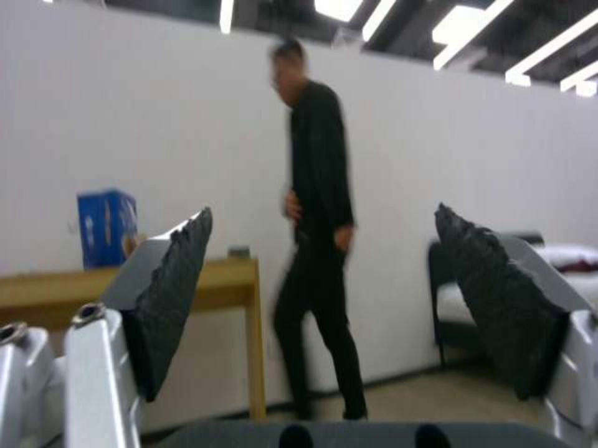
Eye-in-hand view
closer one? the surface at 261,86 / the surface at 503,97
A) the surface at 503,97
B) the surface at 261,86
B
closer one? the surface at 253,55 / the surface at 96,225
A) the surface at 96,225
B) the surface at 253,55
A
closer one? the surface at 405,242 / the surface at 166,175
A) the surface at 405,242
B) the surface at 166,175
B
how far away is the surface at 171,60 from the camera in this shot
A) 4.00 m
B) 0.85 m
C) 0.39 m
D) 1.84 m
D
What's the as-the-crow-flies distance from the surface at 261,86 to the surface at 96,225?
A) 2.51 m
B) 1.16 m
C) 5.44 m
B
